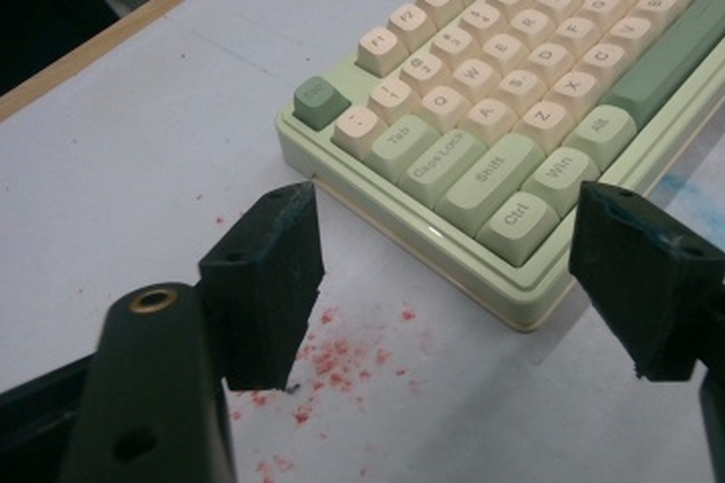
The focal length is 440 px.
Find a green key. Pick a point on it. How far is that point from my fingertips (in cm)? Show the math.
Where the fingertips would meet: pixel (444, 223), depth: about 10.8 cm
Green key: pixel (323, 103), depth: about 17.9 cm
Forward = object depth - fingertip depth = 17.9 - 10.8 = 7.1 cm
Right of the fingertips: about -4.7 cm
Down from the fingertips: about -5.2 cm
Straight-line distance = sqrt(forward^2 + right^2 + down^2) = sqrt(7.1^2 + (-4.7)^2 + (-5.2)^2) = 10.0 cm
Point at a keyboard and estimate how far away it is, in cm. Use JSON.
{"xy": [494, 101], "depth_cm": 16.6}
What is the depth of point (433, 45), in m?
0.19
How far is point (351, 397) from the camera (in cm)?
14.9
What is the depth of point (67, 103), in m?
0.30
